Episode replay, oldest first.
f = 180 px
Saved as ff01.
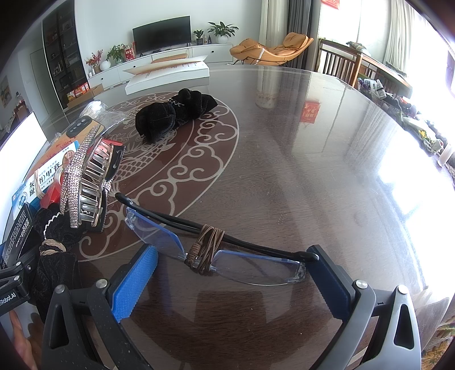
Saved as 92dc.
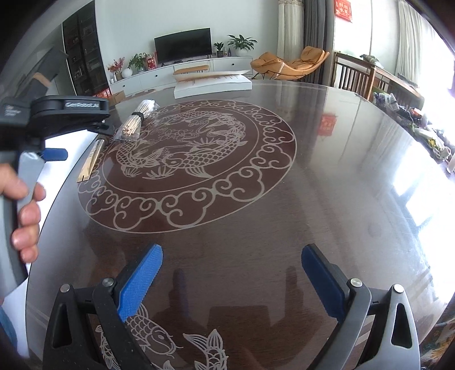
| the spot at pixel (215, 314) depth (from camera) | 94 millimeters |
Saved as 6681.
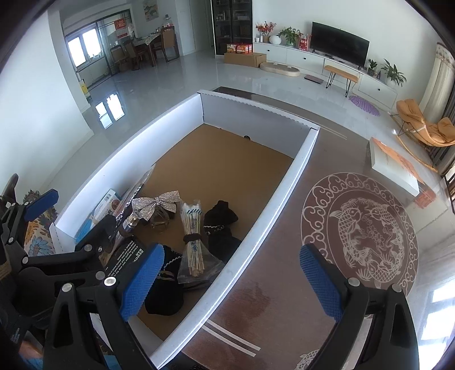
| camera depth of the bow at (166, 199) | 235 millimeters |
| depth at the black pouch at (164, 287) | 219 millimeters |
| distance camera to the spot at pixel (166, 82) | 2115 millimeters |
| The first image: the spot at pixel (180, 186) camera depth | 151 millimeters |
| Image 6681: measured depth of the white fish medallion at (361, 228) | 265 millimeters |
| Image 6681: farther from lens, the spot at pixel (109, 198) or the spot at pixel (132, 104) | the spot at pixel (132, 104) |
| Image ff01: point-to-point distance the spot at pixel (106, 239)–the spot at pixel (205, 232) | 88 millimeters |
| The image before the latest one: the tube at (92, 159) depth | 207 millimeters |
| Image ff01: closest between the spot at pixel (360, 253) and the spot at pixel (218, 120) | the spot at pixel (360, 253) |
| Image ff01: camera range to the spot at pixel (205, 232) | 121 millimeters |
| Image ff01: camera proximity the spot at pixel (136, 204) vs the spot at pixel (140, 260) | the spot at pixel (140, 260) |
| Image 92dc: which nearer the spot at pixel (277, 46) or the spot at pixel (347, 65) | the spot at pixel (347, 65) |
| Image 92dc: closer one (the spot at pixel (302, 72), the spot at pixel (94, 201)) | the spot at pixel (94, 201) |
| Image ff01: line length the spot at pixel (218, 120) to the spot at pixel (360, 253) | 219 millimeters |
